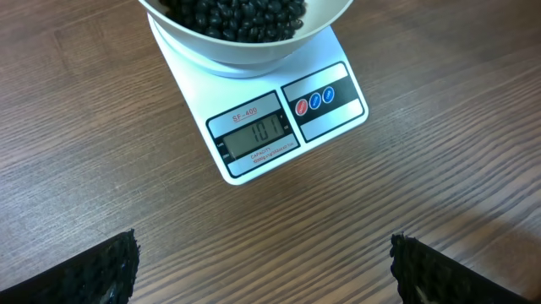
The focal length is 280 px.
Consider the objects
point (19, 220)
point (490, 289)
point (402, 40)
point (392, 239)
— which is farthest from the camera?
point (402, 40)

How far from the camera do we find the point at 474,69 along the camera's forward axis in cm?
31.1

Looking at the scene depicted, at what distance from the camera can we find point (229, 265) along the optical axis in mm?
242

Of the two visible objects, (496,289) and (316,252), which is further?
(316,252)

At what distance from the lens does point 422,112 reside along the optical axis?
0.29 m

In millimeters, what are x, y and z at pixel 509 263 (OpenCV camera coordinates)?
(255, 119, 292)

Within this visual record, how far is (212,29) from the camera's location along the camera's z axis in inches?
7.98

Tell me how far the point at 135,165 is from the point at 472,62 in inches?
14.72

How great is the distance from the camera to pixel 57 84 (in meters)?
0.23

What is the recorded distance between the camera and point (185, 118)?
0.25m

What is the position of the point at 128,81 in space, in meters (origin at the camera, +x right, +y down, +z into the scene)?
(-0.129, -0.064, 0.244)

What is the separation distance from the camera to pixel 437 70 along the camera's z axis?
30.2 centimetres

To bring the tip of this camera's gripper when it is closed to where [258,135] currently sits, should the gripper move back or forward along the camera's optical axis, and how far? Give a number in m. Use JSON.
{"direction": "forward", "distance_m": 0.145}

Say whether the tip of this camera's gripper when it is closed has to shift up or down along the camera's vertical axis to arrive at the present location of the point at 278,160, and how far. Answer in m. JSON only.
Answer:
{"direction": "up", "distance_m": 0.027}

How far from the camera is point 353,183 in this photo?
0.27 m

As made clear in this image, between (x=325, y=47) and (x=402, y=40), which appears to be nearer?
(x=325, y=47)

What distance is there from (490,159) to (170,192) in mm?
339

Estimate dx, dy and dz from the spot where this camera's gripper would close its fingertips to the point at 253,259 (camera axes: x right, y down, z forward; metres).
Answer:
(-0.016, 0.063, 0.151)

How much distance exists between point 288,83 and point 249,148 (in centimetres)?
6.8

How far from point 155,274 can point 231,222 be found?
7.6 cm

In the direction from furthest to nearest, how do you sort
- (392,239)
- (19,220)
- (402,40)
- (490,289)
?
(402,40), (392,239), (19,220), (490,289)

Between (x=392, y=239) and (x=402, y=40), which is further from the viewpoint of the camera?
(x=402, y=40)

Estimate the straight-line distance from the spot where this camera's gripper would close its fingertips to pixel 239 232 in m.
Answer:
0.16

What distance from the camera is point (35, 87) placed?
23.0 centimetres

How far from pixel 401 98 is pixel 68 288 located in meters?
0.31

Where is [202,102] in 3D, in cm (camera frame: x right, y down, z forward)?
(-5.8, -4.2, 23.2)

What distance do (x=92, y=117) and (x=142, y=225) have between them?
0.336ft
